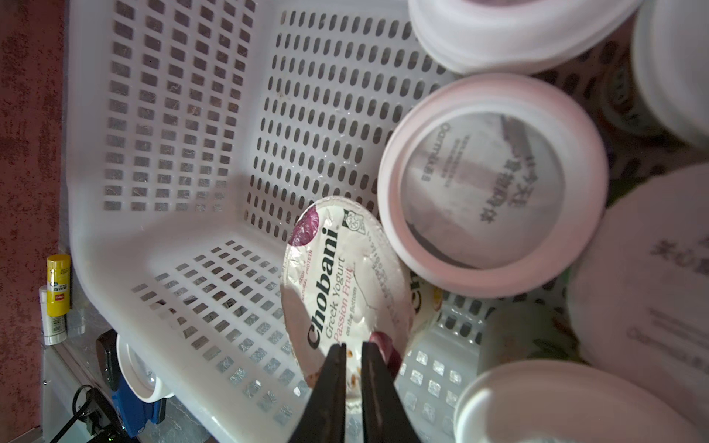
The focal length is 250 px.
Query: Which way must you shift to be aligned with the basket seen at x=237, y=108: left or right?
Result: Left
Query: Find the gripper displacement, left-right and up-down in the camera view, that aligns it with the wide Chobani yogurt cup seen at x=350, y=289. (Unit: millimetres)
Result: Left 0 mm / up 6 mm
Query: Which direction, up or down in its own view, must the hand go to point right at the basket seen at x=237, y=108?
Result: Up
